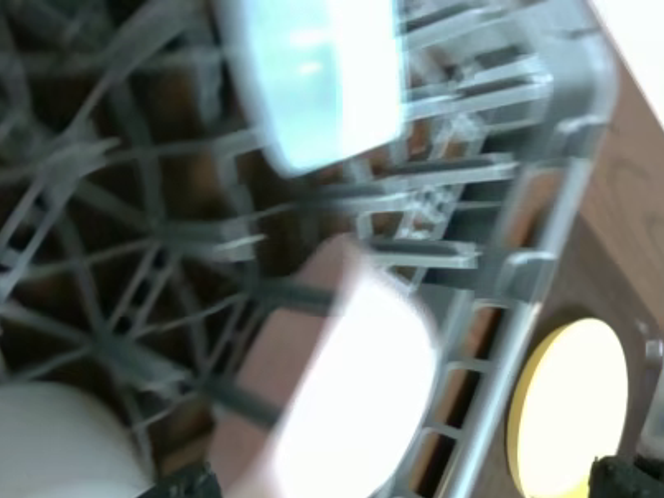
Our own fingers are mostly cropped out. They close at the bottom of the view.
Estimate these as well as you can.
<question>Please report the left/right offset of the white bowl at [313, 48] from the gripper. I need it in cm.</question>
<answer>left 2.9 centimeters</answer>
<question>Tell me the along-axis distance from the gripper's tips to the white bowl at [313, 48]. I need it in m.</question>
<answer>roughly 0.131 meters</answer>
